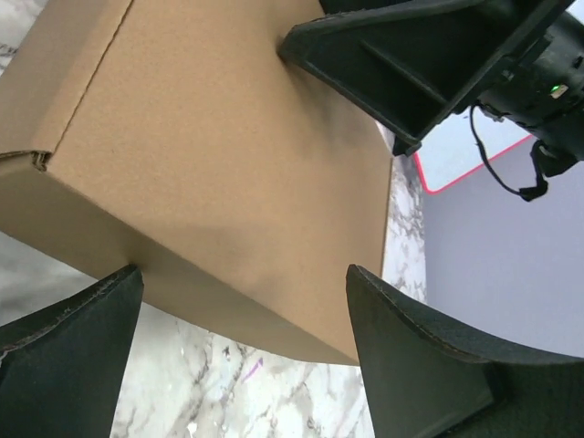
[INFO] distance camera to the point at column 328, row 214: 23.1cm
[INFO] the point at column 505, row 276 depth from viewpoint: 72.0cm
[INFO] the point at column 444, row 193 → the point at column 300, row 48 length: 64.9cm
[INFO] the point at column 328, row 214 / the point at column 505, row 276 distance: 61.3cm
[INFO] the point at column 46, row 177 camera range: 9.4cm
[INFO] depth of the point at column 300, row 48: 18.7cm
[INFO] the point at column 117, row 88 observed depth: 11.0cm
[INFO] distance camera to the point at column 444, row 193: 77.0cm
